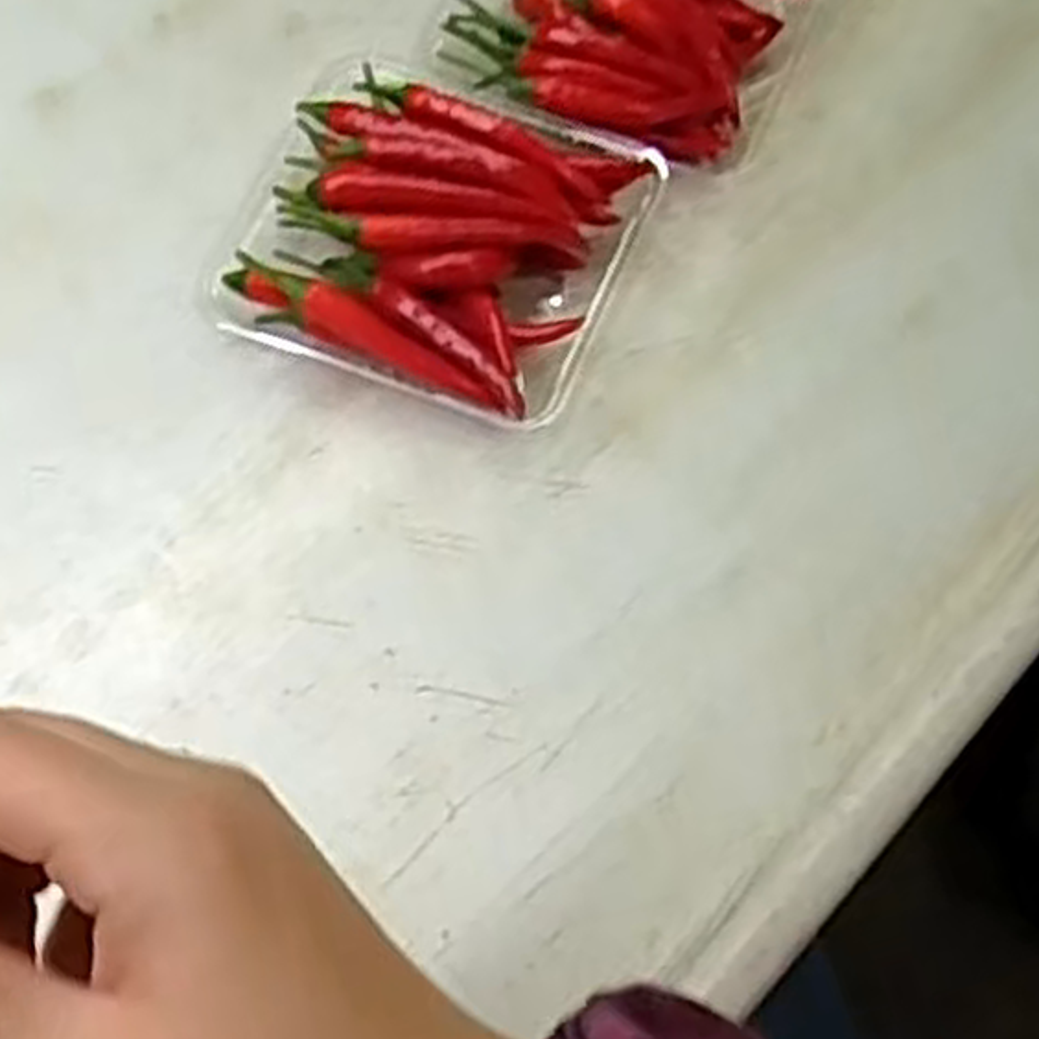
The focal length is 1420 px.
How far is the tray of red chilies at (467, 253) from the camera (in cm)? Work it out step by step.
Edges: (266, 181), (608, 299)
True span ≈ 12.0 cm
Span in the image = sqrt((608 - 266)^2 + (299 - 181)^2) = 362 px
Depth = focal length * true span / span in the image = 1420 * 12.0 / 362 = 47.1 cm
